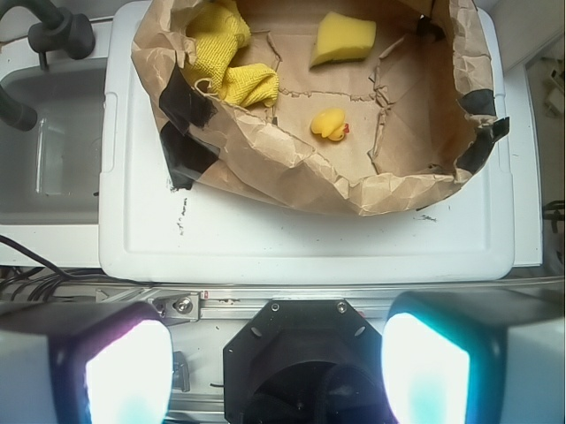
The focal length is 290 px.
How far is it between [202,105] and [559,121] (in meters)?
0.387

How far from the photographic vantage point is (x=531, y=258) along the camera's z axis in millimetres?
280

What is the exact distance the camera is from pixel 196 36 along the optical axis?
23.3cm

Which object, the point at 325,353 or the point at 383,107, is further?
the point at 383,107

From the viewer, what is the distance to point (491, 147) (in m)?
0.174

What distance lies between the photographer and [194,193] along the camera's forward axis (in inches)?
11.33

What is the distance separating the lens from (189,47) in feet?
0.663

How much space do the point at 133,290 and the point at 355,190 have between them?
0.780 ft

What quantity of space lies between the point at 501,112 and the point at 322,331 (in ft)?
0.964

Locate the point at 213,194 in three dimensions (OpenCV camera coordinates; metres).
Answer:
(-0.054, -0.021, 0.287)

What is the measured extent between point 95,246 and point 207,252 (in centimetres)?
11.9

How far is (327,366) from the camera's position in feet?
0.635

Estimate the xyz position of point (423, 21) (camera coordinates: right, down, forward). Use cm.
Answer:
(15.2, -19.2, 26.9)

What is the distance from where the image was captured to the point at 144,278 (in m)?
0.283

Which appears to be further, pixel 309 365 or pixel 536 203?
pixel 536 203

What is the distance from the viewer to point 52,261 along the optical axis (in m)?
0.293

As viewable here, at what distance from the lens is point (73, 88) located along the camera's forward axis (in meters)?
0.309

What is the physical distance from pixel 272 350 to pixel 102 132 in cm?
27.4

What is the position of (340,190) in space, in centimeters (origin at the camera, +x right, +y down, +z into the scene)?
(3.9, -1.4, 16.1)

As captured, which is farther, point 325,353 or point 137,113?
point 137,113

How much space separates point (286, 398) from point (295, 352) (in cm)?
3.3
